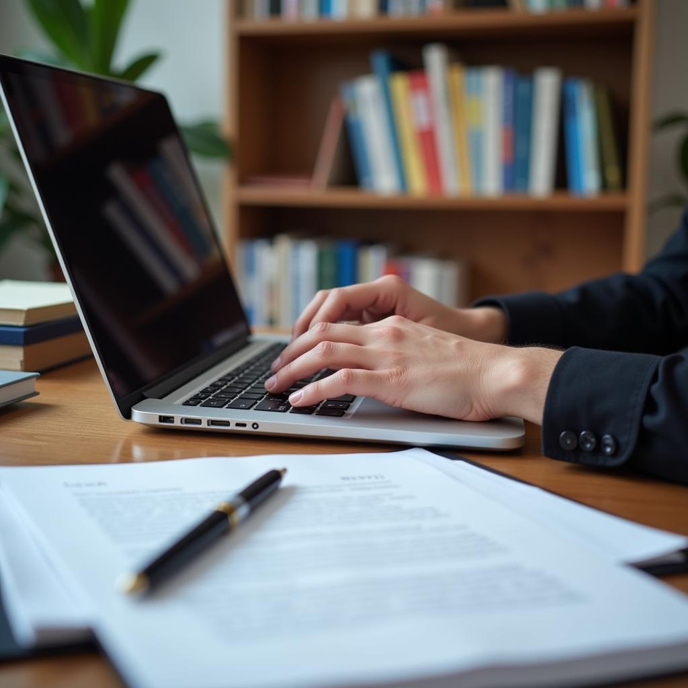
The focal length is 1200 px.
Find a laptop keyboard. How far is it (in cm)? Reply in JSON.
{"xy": [256, 394], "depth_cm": 87.2}
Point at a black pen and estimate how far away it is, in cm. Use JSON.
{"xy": [202, 535], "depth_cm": 67.4}
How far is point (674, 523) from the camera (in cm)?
73.4
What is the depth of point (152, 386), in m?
0.87
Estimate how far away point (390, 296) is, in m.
0.98
